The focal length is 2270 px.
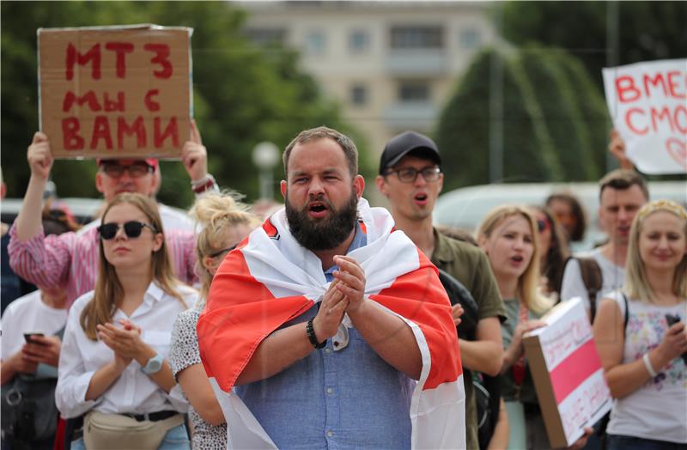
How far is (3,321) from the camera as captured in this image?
35.6 feet

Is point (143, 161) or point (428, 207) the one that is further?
point (143, 161)

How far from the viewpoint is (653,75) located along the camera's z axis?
12.9m

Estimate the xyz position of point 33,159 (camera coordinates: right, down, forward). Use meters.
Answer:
(-1.37, -0.29, 10.01)

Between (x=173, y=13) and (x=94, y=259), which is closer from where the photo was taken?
(x=94, y=259)

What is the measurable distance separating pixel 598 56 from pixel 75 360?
24.3 meters

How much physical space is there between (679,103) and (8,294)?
3.89 meters

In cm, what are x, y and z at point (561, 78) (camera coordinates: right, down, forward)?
(471, -317, 4912)

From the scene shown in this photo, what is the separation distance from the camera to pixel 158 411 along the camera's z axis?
8.89 m

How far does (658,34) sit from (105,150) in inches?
875

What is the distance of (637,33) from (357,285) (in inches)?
1031

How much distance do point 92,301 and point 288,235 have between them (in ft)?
8.32

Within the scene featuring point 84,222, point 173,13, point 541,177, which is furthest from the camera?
point 173,13

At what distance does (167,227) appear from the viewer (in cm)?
1101

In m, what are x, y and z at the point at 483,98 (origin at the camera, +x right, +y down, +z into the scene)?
(3.27, -2.97, 53.22)

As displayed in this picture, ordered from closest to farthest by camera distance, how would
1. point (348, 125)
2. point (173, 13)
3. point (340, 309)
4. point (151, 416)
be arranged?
point (340, 309), point (151, 416), point (173, 13), point (348, 125)

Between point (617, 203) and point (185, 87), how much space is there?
8.61ft

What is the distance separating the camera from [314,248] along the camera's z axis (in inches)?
262

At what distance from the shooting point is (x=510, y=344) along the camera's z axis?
10.00 m

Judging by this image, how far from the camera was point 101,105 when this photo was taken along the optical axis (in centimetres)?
1050

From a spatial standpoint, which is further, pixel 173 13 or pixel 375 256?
pixel 173 13

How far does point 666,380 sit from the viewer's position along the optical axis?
32.8ft

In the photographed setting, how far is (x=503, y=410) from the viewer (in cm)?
960
